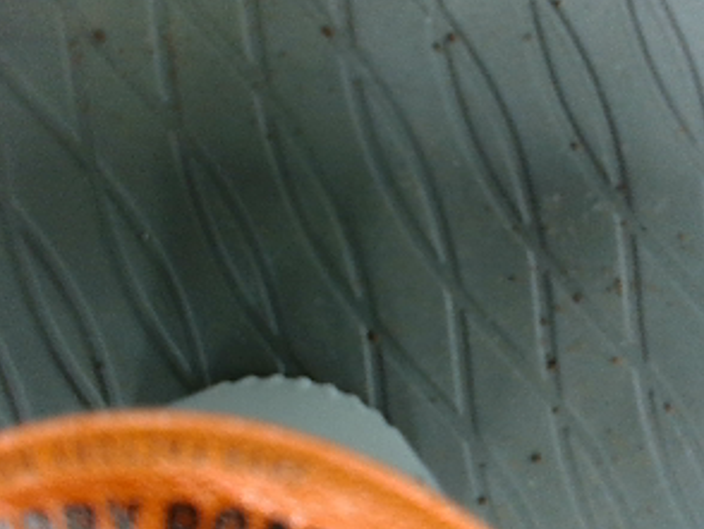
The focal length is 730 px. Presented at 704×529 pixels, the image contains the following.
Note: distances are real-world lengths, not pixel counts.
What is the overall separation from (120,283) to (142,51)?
0.025 m

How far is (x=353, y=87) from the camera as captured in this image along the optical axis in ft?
0.255

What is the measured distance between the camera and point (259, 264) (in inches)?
3.12

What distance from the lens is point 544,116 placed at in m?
0.078

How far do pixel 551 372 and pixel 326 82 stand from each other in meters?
0.040

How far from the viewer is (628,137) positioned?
0.257 ft

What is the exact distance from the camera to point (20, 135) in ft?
0.256

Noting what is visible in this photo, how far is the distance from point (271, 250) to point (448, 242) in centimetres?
1.9

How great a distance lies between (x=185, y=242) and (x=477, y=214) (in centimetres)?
3.2

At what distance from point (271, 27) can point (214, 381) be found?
38 millimetres

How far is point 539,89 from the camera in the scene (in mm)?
78

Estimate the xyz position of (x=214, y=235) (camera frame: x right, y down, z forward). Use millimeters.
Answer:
(-15, -3, 79)

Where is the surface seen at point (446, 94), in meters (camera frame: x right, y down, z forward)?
(0.010, -0.018, 0.078)

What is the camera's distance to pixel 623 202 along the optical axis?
0.079 meters

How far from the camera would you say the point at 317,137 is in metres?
0.078

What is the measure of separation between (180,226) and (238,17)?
23 mm

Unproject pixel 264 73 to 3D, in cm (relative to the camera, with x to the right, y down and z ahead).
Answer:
(-0.9, -2.0, 7.8)

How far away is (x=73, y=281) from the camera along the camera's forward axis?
0.079 meters
